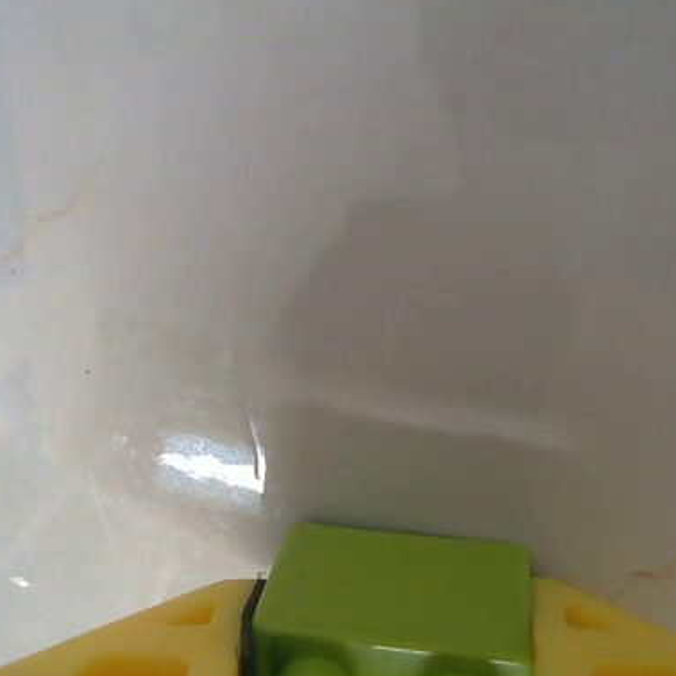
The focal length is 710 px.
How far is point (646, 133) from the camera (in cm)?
6.6
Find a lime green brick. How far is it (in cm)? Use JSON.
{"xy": [394, 637], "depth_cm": 7.5}
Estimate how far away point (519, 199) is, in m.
0.071
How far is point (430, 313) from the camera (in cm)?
7.8
